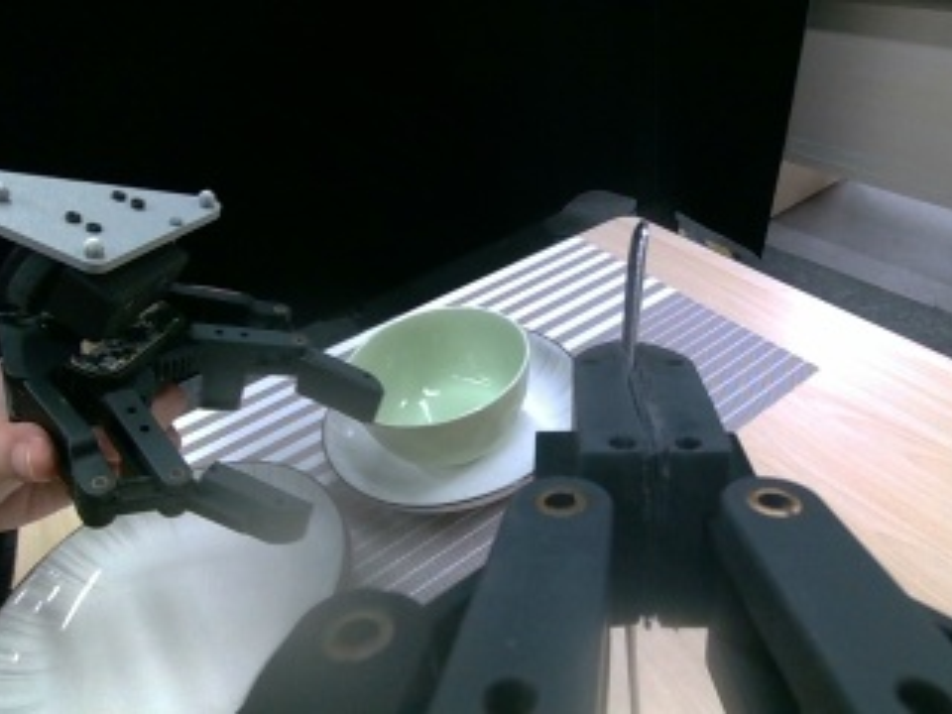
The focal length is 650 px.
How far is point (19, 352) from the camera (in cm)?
22.7
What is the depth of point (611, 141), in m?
1.86
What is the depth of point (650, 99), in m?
1.65
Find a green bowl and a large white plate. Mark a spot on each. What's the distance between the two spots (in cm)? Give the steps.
Green bowl: pixel (447, 355), depth ≈ 47.2 cm
Large white plate: pixel (144, 623), depth ≈ 35.7 cm
Difference in the image plane ≈ 21.0 cm
Depth difference = 47.2 - 35.7 = 11.5 cm
Total distance = √(difference in the image plane² + depth difference²) = √(21.0² + 11.5²) = 23.9 cm
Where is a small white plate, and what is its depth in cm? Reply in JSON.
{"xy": [423, 489], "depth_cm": 41.6}
